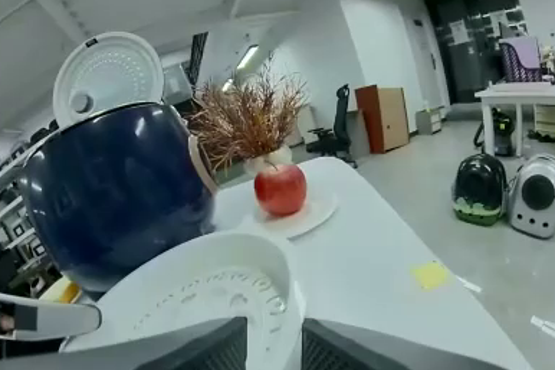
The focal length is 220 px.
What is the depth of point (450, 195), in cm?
144.3
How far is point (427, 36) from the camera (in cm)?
288.6
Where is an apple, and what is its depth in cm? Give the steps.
Position in the image: (282, 183)
Edge pixels: (279, 164), (279, 215)
Span in the image = 215 - 164 = 51 px
Real span ~ 7.1 cm
Depth = focal length * real span / span in the image = 220 * 7.1 / 51 = 30.6 cm
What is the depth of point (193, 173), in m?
0.27
